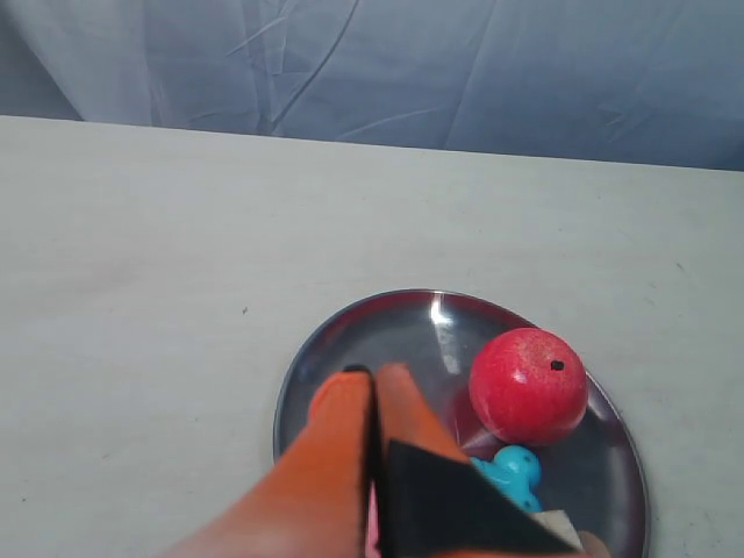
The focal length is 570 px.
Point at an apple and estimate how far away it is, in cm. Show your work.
Position in the image: (528, 386)
Opposite edges: (469, 387), (587, 387)
Size in the image = 587 - 469 = 118 px
True size ≈ 7.7 cm
Depth = focal length · true size / size in the image = 570 · 7.7 / 118 = 37.2 cm
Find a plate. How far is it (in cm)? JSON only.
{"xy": [433, 330], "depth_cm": 45.8}
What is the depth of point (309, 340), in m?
0.407
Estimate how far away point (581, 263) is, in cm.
57.2
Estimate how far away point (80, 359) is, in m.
0.383
